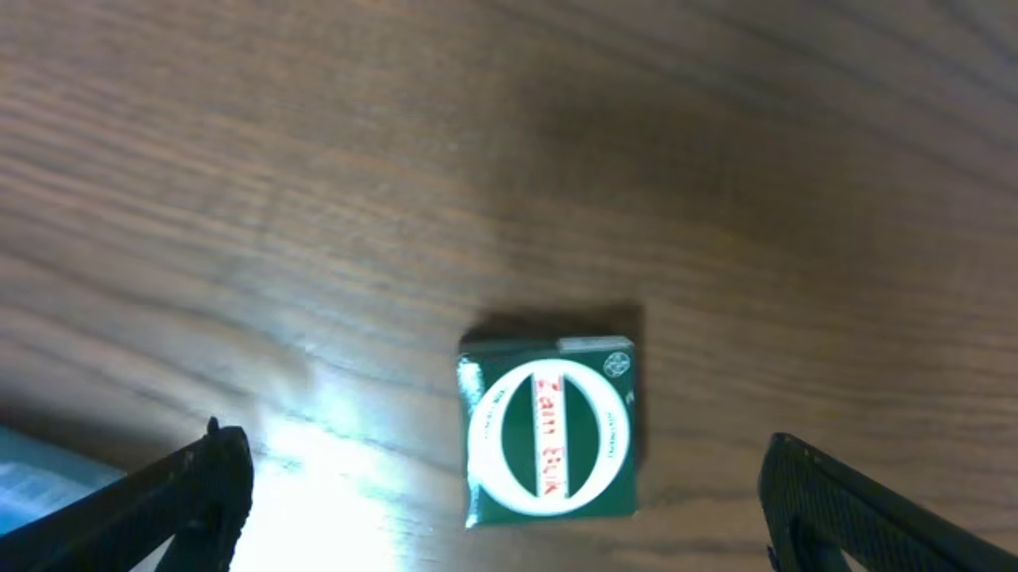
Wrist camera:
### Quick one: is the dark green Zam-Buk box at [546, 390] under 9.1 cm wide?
Yes

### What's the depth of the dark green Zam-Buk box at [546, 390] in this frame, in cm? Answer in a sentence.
Judging by eye, the dark green Zam-Buk box at [546, 390] is 18.1 cm from the camera.

